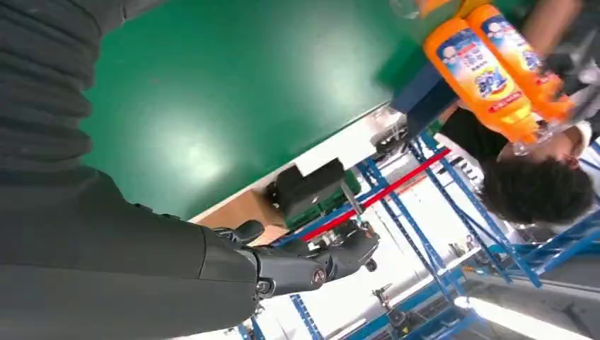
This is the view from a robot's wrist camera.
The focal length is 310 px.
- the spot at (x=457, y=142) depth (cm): 106.0
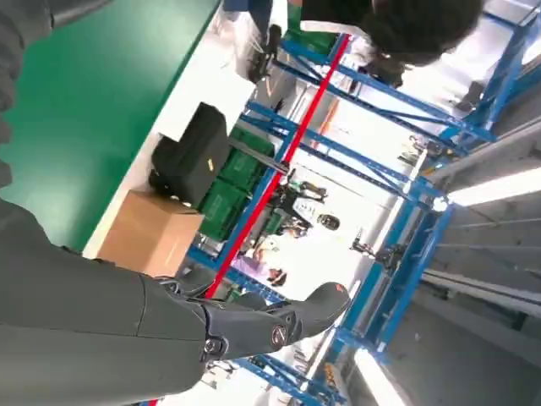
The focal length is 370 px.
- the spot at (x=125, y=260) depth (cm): 86.9
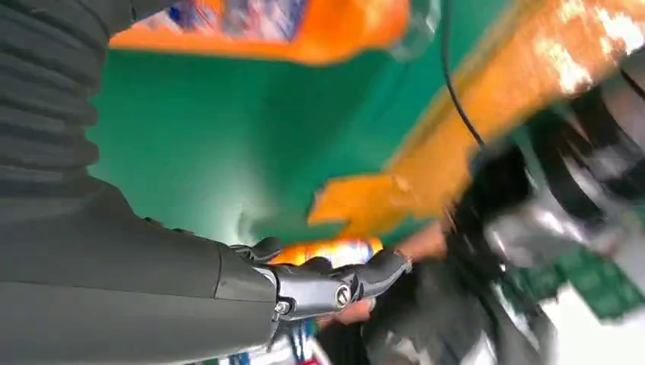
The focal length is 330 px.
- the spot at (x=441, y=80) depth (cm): 41.1
